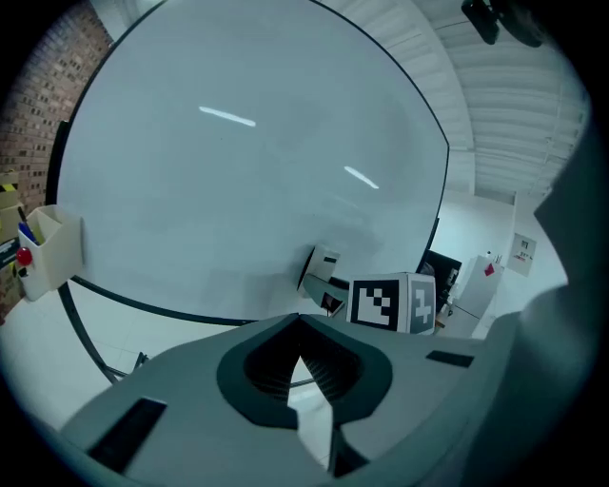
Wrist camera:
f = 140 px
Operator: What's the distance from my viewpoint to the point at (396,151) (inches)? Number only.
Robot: 12.8
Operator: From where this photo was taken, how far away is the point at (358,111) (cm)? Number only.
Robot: 25.0
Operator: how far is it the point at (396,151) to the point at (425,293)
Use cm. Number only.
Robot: 38.4
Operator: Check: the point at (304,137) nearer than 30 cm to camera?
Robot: yes
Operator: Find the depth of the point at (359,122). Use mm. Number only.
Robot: 258
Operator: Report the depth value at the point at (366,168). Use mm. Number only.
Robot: 298
